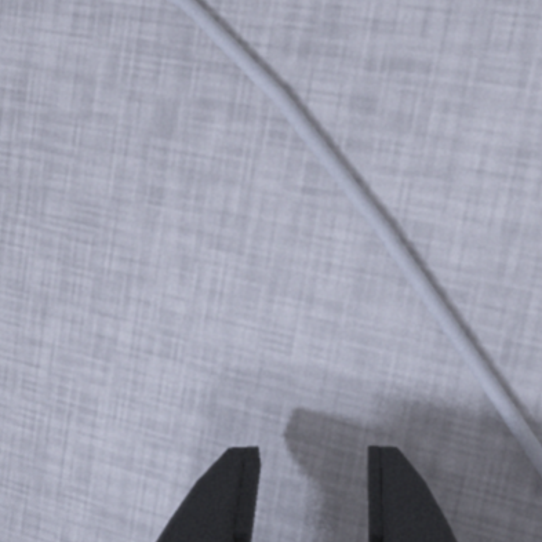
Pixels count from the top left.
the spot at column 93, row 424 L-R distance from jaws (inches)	2.0 to the left
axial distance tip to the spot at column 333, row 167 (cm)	3.4
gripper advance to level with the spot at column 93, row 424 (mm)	19
